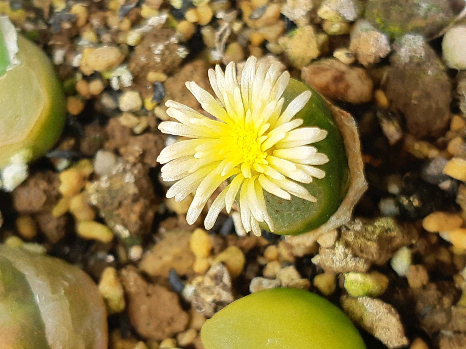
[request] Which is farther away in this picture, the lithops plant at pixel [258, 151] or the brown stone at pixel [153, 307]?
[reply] The brown stone.
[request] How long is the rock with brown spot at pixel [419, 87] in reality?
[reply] Approximately 0.6 in.
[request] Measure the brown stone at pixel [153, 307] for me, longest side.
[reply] Approximately 0.5 in.
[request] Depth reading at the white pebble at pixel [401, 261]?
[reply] Approximately 3.7 in.
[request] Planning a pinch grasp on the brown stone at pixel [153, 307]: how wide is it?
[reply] Approximately 0.3 in.
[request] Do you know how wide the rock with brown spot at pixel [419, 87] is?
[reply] Approximately 0.4 in.
